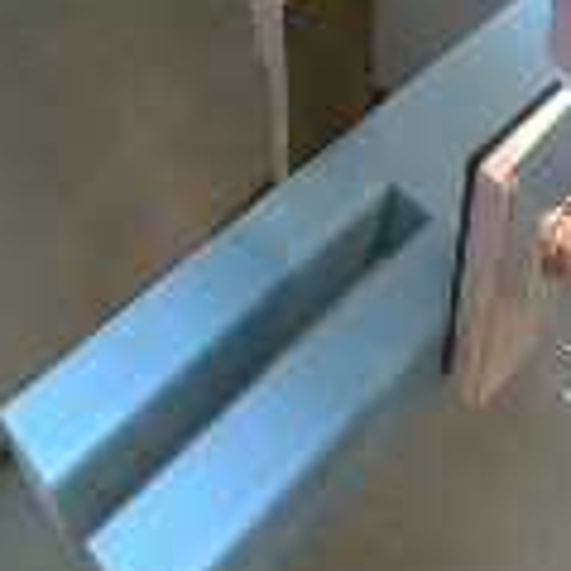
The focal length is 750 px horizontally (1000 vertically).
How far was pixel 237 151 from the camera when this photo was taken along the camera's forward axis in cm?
30.2

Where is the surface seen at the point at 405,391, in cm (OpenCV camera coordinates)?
(2.0, 1.3, 12.5)

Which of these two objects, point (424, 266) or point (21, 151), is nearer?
point (424, 266)

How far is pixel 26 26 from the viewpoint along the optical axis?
0.853 feet

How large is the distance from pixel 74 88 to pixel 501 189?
0.20 metres

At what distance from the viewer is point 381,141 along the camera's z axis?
15.1 cm

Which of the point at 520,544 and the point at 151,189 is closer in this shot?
the point at 520,544

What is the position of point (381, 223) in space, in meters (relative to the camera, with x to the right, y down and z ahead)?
(0.019, -0.009, 0.146)

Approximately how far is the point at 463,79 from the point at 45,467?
4.06 inches

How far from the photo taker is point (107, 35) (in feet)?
0.91

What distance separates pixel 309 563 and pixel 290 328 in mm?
107

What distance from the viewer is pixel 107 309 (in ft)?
0.88

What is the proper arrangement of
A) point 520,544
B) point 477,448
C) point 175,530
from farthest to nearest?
point 477,448
point 520,544
point 175,530

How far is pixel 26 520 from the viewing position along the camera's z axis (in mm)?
237

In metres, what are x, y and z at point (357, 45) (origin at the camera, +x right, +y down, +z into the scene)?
(0.014, -0.033, 0.146)

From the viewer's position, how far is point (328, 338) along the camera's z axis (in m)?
0.12

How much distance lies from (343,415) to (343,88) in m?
0.05

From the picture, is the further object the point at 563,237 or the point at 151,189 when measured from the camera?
the point at 151,189

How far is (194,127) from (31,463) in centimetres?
19.1

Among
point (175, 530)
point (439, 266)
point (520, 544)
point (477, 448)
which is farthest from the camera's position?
point (477, 448)

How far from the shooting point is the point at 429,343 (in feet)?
0.41

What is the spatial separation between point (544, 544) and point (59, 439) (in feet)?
0.55

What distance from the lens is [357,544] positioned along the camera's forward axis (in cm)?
22.8
